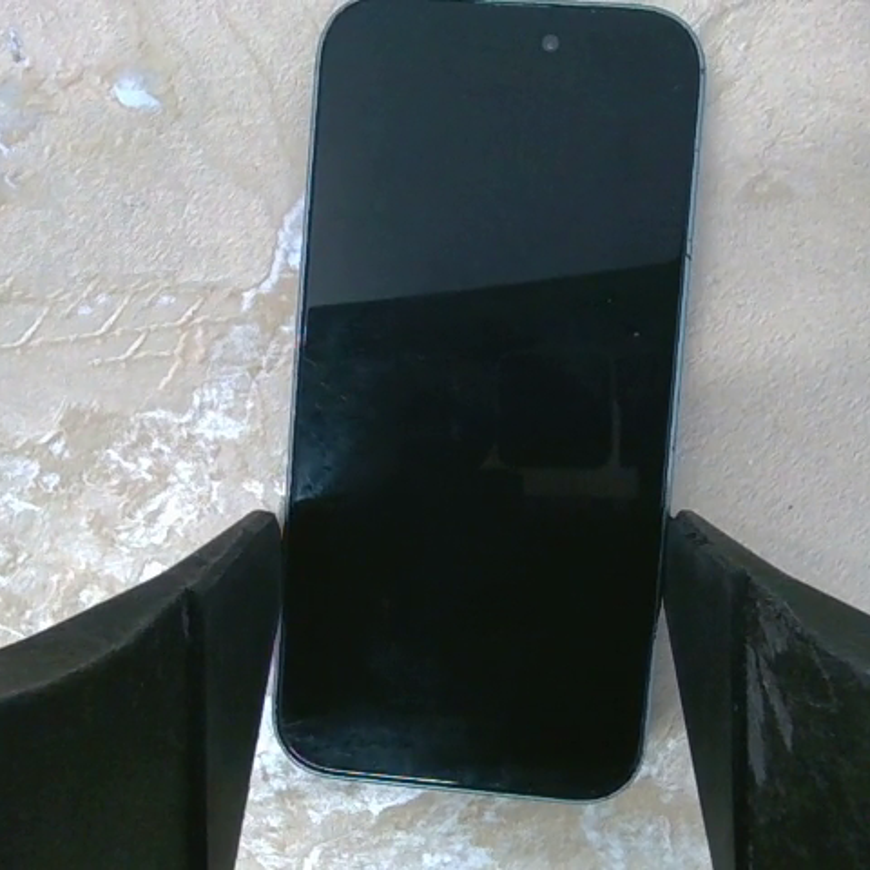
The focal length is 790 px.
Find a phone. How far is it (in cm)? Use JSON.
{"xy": [502, 171], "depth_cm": 15.0}
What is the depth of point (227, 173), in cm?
15.4
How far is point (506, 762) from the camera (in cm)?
15.4
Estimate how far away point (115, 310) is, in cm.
15.5
